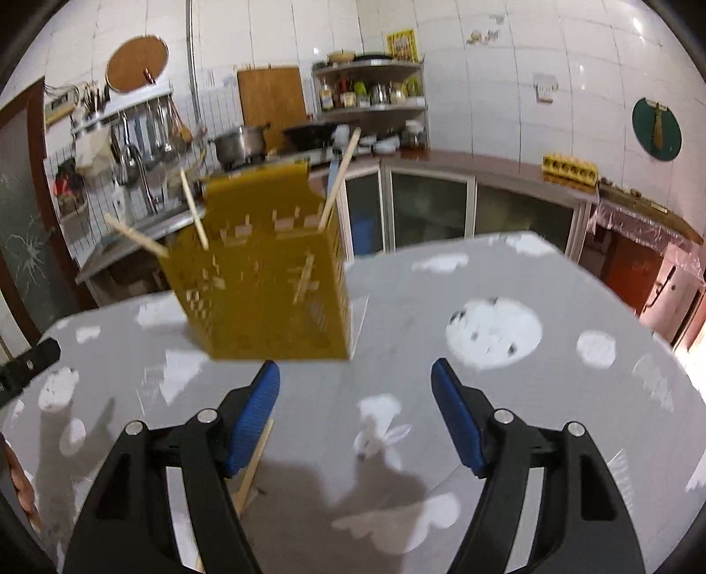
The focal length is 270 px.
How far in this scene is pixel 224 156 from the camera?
1.033 metres

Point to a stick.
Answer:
(253, 463)

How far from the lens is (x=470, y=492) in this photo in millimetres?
130

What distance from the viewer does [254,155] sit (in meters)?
1.077

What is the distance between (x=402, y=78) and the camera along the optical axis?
143.2 centimetres

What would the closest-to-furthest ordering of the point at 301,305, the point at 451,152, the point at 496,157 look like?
the point at 301,305, the point at 496,157, the point at 451,152

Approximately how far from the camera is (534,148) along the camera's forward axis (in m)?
1.149

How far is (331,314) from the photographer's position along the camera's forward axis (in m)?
0.218

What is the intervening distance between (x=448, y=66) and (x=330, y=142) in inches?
38.09

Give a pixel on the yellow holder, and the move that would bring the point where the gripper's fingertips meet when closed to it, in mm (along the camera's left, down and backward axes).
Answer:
(264,282), offset (69, -42, -70)

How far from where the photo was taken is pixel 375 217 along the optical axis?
4.960 feet

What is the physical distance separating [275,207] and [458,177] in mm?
1089

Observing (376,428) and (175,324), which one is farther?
(175,324)

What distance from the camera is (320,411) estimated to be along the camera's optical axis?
0.201m

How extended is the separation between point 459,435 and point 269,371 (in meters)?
0.077

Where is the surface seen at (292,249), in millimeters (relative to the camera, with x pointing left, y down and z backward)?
(43, -28, -184)

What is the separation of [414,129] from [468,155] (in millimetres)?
420

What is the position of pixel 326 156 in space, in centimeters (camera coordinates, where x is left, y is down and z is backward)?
(13.4, -65.4, -121.3)
